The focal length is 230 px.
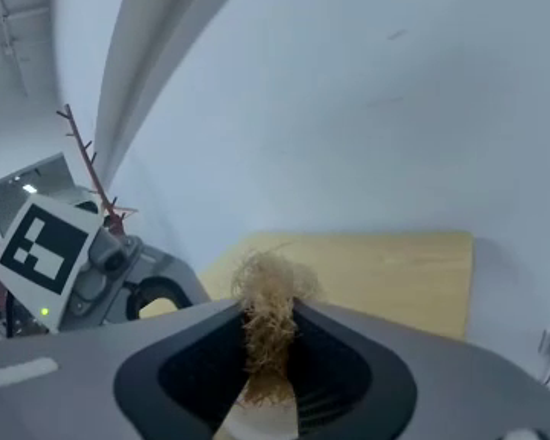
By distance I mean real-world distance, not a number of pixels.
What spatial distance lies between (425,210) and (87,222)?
0.47 metres

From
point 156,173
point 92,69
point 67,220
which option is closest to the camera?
point 67,220

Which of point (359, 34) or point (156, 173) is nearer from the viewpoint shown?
point (359, 34)

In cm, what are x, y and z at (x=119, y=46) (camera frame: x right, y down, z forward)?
(-49.2, -52.6, 51.0)

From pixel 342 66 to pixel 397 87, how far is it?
9.8 centimetres

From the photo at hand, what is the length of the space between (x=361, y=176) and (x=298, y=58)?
0.25 metres

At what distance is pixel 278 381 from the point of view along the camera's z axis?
0.326 ft

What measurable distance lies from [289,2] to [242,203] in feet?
1.81

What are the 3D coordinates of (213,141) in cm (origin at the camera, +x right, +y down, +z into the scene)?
(-18.6, -23.3, 64.7)

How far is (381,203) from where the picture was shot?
0.42m

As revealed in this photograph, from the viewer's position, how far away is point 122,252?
17.3cm

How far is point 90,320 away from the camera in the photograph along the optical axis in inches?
6.09

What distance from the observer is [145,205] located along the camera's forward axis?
1.52 metres

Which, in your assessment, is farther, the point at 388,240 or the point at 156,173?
the point at 156,173

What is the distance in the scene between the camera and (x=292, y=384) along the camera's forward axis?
0.10 metres

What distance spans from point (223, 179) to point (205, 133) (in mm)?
156

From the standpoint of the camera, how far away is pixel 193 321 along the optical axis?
0.08 meters

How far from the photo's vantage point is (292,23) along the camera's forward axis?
12.66 inches

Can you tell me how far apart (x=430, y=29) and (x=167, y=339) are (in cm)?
41.0

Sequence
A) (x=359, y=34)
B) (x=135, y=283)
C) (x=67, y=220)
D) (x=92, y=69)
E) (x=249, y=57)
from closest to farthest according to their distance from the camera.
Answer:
(x=67, y=220) < (x=135, y=283) < (x=359, y=34) < (x=249, y=57) < (x=92, y=69)

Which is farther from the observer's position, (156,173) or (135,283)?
(156,173)

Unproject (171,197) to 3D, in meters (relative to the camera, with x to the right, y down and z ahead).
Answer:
(-0.519, -0.102, 1.096)

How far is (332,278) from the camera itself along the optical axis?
1.286ft
